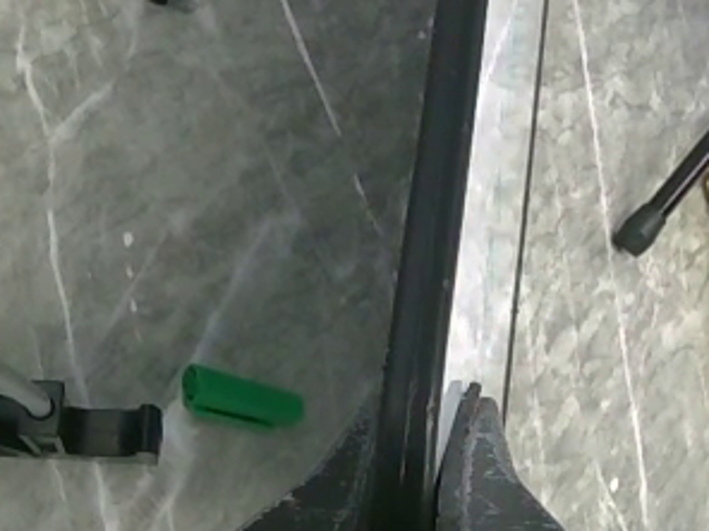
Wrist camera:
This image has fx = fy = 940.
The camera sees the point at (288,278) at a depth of 33.4 cm.
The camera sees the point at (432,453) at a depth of 11.1 cm.
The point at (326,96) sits 36.4 cm from the camera.
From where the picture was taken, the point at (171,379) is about 29.7 cm away.
